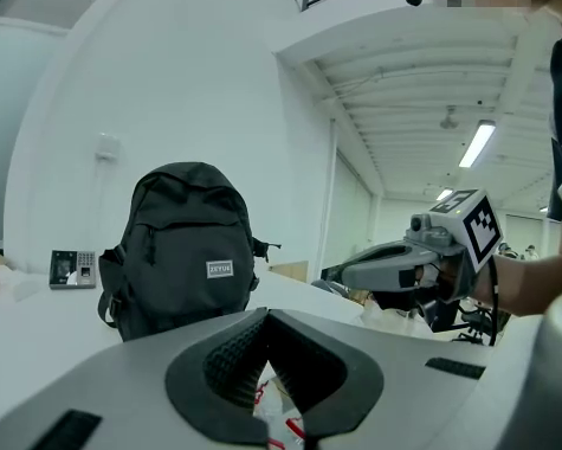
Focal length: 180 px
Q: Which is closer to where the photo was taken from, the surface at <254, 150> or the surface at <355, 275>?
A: The surface at <355, 275>.
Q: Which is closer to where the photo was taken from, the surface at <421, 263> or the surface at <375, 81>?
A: The surface at <421, 263>.
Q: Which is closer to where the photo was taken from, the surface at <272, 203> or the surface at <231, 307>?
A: The surface at <231, 307>.
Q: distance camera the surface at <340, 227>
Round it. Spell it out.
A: Two hundred ninety-five centimetres.
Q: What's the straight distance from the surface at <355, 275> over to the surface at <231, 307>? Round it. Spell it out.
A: Twenty-four centimetres.
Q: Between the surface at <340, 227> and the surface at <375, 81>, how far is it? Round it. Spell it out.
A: Two hundred fourteen centimetres.
